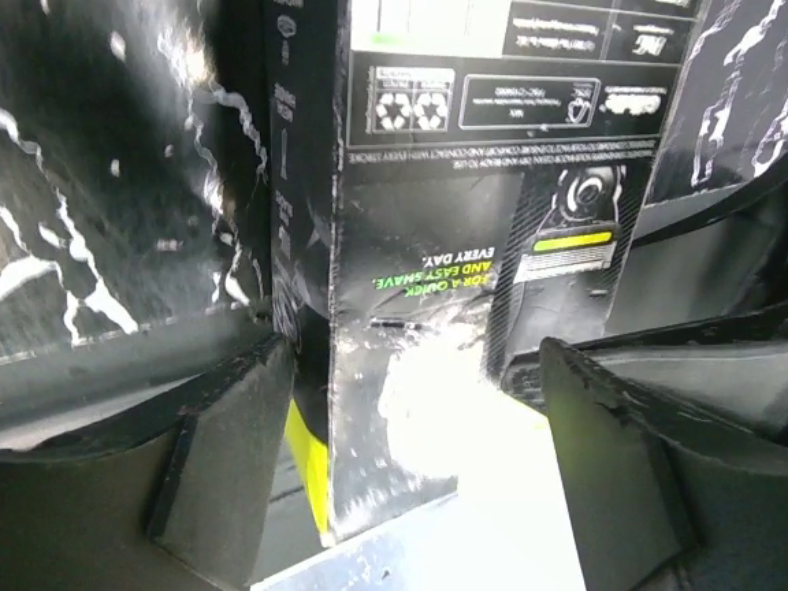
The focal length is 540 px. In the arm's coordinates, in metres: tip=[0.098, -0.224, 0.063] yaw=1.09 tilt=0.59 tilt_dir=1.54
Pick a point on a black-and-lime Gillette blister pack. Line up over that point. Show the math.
Black-and-lime Gillette blister pack: at (472, 95)
Going straight down, the gripper lands at: (420, 347)
Error right in the image: about 0.014 m
Error up in the image: about 0.067 m
Image right, in the arm's axes = (cos(yaw), sin(yaw)) = (cos(1.09), sin(1.09)) = (0.462, 0.887)
Image up, in the arm's axes = (-sin(yaw), cos(yaw)) = (-0.887, 0.462)
Move = error right * image right + error up * image up = 0.014 * (0.462, 0.887) + 0.067 * (-0.887, 0.462) = (-0.053, 0.043) m
New position = tip + move = (0.098, -0.224) + (-0.053, 0.043) = (0.045, -0.181) m
Distance to move = sqrt((-0.053)^2 + 0.043^2) = 0.068 m
Lined up to begin with (within 0.02 m)? 0.068 >= 0.02, so no
